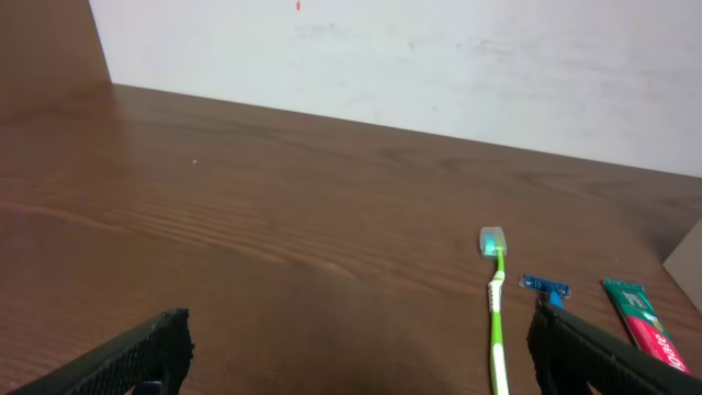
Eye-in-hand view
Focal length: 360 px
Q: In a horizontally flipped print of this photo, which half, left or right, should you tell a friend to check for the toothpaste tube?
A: Left.
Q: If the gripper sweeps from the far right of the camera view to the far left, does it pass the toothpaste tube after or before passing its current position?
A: Before.
